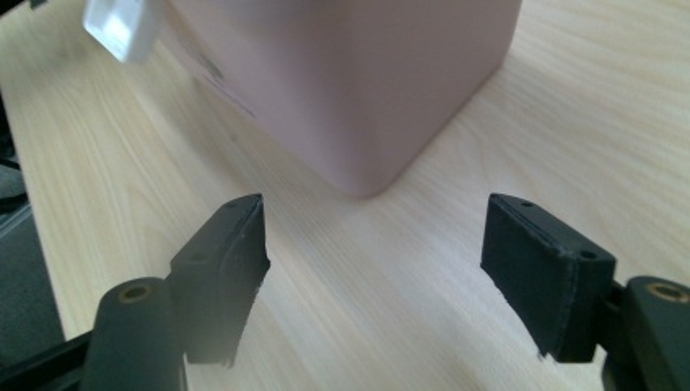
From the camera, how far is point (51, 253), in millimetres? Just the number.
241
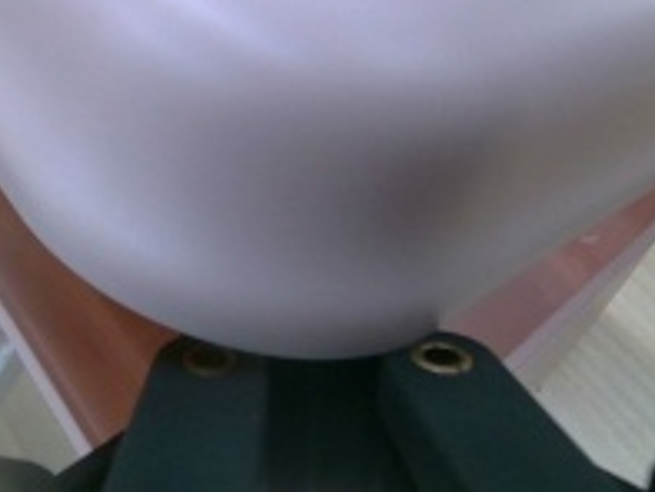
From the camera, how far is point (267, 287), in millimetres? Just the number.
73
